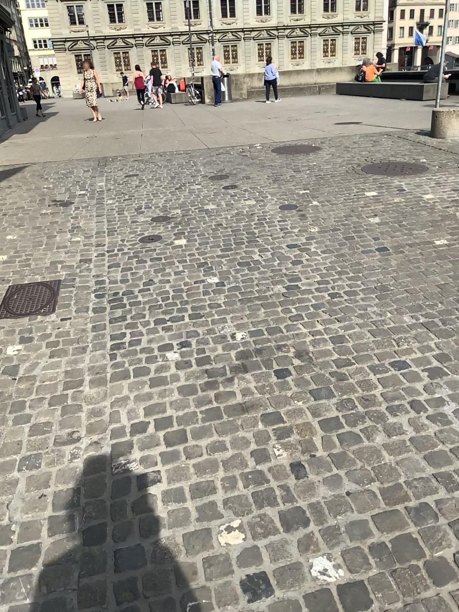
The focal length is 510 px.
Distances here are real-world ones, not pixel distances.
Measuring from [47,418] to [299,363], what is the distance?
1222mm

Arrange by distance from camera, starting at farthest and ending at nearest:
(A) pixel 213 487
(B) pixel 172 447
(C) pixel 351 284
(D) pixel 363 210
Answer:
(D) pixel 363 210, (C) pixel 351 284, (B) pixel 172 447, (A) pixel 213 487

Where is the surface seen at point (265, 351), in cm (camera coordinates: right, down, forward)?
(19, 27, 268)

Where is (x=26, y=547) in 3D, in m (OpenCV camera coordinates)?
(-0.68, 0.84, 1.72)

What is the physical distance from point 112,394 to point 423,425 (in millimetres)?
1401

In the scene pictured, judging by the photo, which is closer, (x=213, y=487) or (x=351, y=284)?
(x=213, y=487)

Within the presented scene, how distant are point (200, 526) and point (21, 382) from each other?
129 centimetres

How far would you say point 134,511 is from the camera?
1.82 metres

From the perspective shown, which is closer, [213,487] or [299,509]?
[299,509]

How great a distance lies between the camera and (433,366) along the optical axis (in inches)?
96.7

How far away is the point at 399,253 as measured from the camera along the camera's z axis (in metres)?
3.70

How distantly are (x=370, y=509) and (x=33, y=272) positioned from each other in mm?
2972

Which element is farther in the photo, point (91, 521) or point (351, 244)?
point (351, 244)

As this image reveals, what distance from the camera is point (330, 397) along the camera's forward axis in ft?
7.59

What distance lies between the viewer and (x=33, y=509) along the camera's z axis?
6.09 feet

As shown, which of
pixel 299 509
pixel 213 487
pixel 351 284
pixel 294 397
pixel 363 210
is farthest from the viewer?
pixel 363 210

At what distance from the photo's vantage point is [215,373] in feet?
8.34

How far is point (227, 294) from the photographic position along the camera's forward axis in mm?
3312

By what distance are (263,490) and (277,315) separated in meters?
1.31

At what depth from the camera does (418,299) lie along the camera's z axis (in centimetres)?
306

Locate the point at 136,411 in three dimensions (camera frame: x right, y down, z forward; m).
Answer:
(-0.42, 0.51, 2.32)

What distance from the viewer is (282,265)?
144 inches

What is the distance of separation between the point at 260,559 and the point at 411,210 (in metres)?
3.69
